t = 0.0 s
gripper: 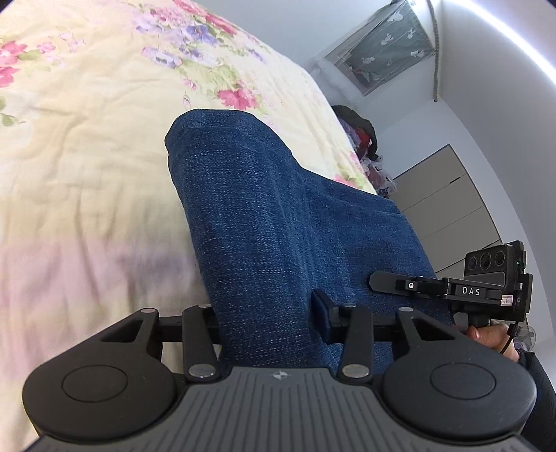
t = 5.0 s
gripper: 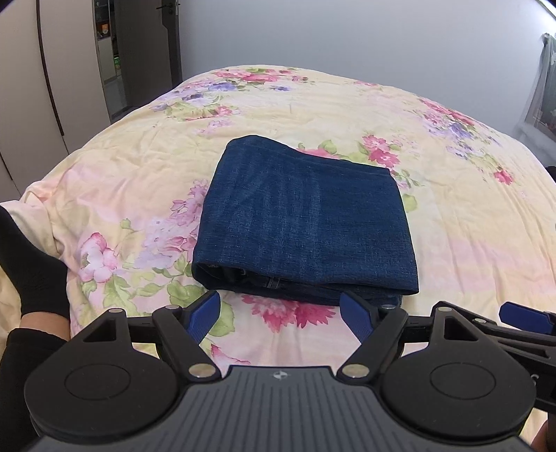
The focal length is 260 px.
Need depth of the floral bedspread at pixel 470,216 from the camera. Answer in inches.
14.9 inches.
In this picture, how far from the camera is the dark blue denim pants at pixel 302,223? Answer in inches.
9.5 inches.
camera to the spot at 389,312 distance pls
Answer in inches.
3.6 inches.
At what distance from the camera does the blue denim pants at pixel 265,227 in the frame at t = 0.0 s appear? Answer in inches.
4.7 inches.
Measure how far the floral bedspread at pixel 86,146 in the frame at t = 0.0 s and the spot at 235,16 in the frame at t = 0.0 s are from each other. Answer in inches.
73.4 inches.
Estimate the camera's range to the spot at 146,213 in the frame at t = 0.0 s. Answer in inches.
8.9 inches.
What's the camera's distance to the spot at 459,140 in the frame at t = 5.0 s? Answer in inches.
25.1 inches.
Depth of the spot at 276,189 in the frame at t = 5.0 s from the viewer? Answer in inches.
10.3 inches.
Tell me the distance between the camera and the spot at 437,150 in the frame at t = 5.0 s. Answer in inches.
21.7 inches.
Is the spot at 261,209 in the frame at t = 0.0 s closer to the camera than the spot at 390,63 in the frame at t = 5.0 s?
Yes.
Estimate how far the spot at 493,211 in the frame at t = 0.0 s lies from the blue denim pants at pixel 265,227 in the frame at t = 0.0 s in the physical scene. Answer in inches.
120.8 inches.
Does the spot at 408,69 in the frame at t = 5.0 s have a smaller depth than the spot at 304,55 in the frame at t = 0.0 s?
Yes.
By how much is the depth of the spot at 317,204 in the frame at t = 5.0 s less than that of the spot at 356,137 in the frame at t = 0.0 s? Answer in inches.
84.9 inches.
